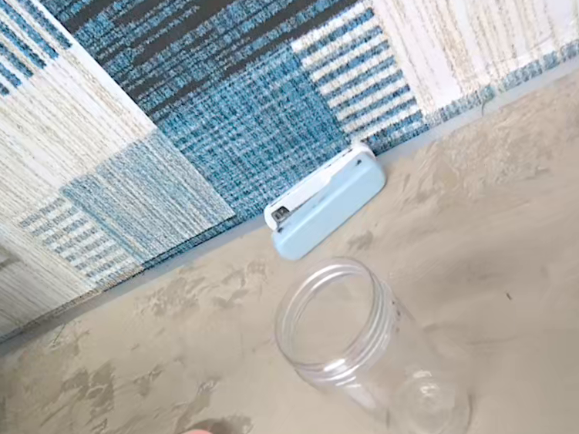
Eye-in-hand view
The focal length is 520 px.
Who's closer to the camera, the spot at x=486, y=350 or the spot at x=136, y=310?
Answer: The spot at x=486, y=350
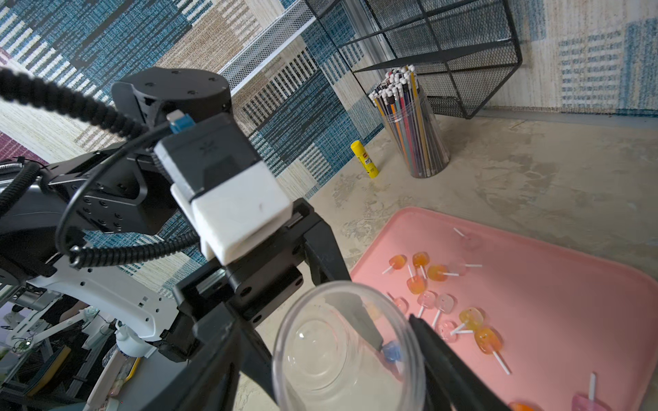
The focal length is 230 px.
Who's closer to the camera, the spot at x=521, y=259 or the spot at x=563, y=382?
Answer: The spot at x=563, y=382
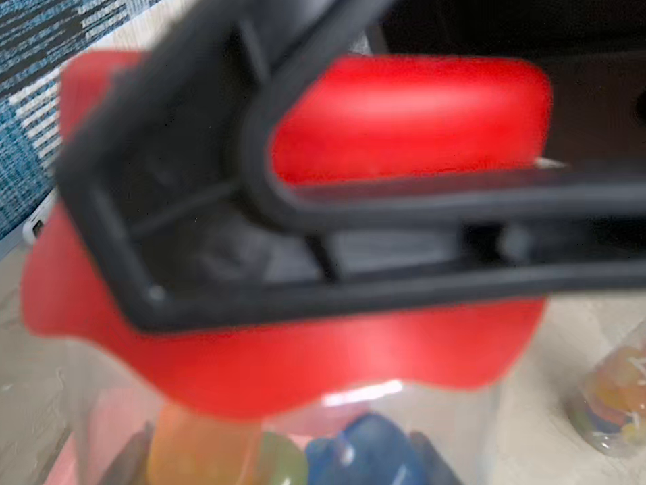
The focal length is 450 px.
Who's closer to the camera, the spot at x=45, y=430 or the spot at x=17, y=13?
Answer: The spot at x=45, y=430
